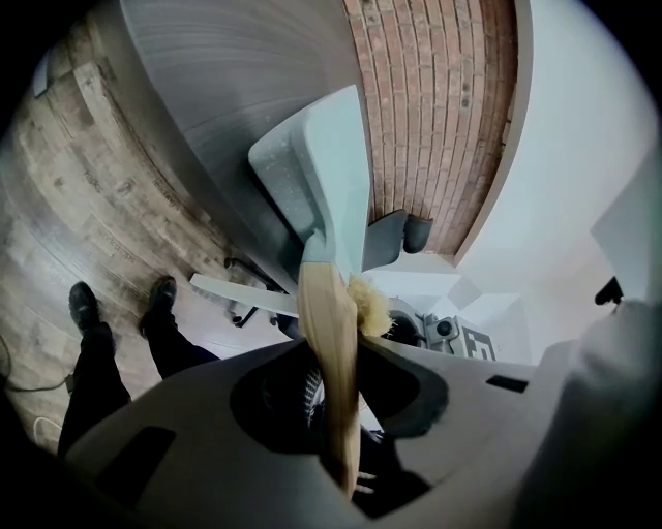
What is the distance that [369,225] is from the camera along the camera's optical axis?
2.608ft

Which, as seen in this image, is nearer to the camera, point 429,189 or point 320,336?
point 320,336

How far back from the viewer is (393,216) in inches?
30.99

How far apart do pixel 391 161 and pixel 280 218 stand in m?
0.827

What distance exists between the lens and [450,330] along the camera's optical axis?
0.471ft

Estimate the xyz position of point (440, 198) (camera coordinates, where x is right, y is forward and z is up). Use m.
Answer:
(0.632, 0.784, 0.379)

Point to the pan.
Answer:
(321, 175)

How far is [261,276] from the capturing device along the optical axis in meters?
0.956

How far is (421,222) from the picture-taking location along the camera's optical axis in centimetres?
85.5

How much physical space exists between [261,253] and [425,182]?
0.949 metres

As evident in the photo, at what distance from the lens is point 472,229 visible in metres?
0.807

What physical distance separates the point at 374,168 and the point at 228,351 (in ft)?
4.609

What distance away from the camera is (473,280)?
972 millimetres

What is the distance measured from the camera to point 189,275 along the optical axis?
23.12 inches

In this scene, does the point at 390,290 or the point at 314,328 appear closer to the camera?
the point at 314,328

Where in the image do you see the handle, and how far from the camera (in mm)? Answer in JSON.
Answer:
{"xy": [329, 352], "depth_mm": 75}

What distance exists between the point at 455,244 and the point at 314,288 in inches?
53.23

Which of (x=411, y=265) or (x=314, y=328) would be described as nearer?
(x=314, y=328)

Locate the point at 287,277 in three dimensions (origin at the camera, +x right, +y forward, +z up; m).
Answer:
(-0.037, 0.121, -0.012)
